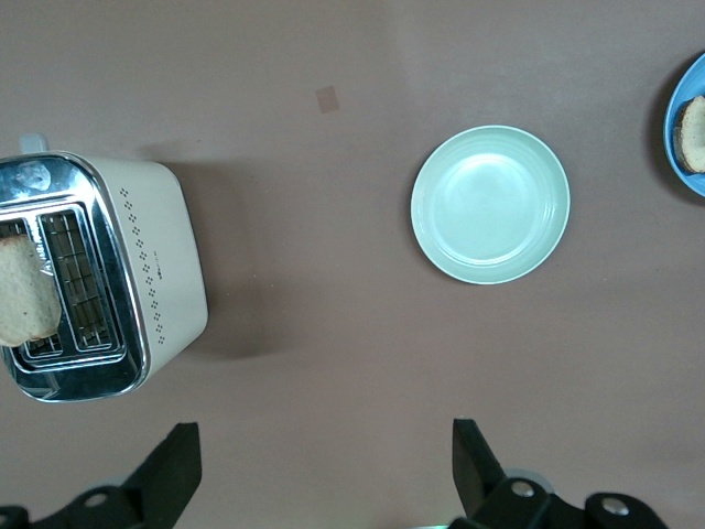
Input: Is the toaster's pixel x-coordinate less than half the image width?
Output: yes
Input: Which way should the camera turn, left or right, for the toaster to leave the frame before whatever is at the centre of the current view does?
Output: right
